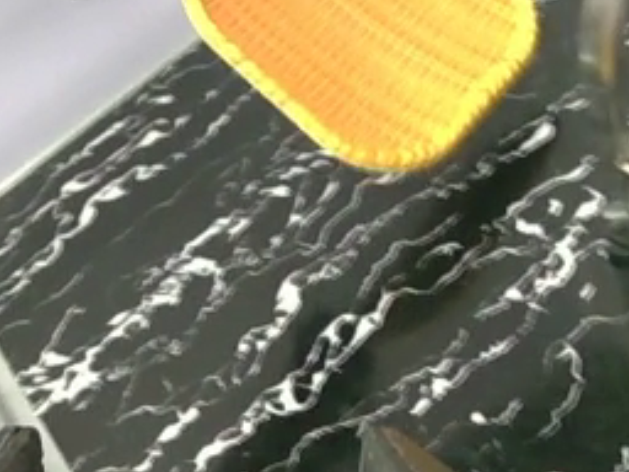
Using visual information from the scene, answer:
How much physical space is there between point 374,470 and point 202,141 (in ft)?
2.12

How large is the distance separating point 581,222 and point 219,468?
0.25 m

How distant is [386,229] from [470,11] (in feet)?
0.48

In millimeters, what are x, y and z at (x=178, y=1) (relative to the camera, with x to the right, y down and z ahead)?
(-134, -225, 941)

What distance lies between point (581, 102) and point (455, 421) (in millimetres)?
245

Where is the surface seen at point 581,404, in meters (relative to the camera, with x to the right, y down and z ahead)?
(0.133, 0.086, 0.496)

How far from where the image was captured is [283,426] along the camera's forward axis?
21.63 inches

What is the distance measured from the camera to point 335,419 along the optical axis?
1.772ft

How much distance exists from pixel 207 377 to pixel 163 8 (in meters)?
0.47

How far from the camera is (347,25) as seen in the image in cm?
60.3

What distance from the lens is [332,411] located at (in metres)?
0.55

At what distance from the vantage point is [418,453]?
0.13m

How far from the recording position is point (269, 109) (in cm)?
76.3

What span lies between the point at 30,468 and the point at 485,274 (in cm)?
46.7

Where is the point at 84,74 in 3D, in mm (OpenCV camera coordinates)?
(-221, -153, 920)

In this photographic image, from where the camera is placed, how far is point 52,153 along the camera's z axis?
839mm

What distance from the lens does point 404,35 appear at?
614 mm

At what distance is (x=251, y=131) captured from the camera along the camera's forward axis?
0.75m
